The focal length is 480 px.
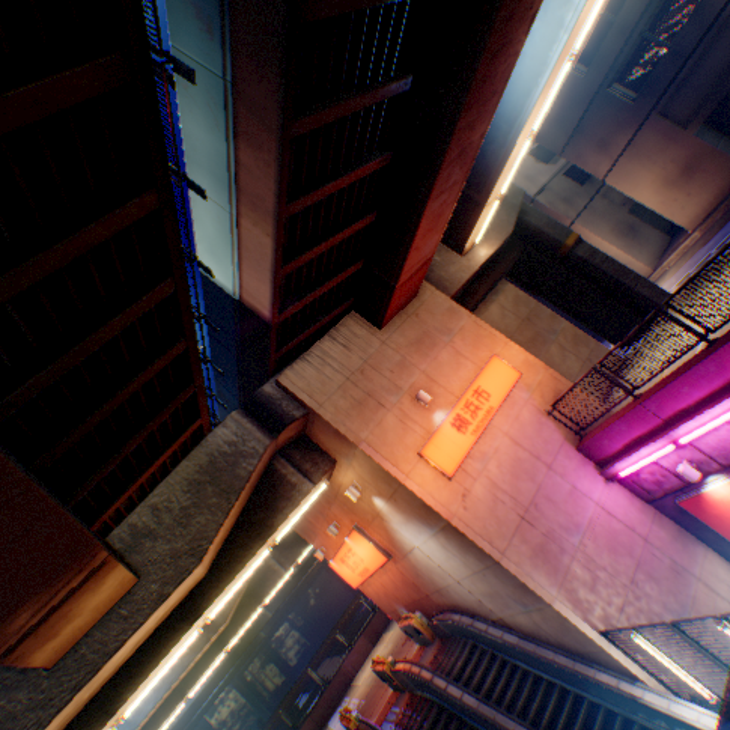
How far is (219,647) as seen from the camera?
77.5 feet

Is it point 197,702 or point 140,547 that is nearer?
point 140,547

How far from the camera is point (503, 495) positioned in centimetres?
1317

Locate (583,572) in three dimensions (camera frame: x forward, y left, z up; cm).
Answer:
(1251, -553, -522)

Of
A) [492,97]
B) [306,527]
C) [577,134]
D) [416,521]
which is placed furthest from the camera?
[577,134]

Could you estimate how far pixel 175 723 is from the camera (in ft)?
125

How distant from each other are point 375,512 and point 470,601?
3.88 meters

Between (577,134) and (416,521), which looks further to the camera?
(577,134)

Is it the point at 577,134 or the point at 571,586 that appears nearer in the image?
the point at 571,586

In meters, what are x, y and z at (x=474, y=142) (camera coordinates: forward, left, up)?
(10.96, -2.57, 5.23)

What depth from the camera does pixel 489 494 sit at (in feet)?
43.0

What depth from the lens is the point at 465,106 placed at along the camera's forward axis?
9.09m

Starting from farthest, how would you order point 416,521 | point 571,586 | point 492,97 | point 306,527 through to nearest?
point 306,527, point 416,521, point 571,586, point 492,97

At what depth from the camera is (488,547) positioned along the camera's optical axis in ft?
40.6

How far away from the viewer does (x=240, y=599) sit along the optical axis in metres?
24.7

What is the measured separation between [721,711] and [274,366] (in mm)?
11552

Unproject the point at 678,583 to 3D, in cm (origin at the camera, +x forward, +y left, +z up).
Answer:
(1284, -813, -562)

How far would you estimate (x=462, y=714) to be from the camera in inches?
542

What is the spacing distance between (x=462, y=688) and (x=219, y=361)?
1174 cm

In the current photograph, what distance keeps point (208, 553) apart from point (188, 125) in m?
9.35

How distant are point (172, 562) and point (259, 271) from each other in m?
6.88

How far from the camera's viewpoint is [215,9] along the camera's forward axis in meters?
6.77

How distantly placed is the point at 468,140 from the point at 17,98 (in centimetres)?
878
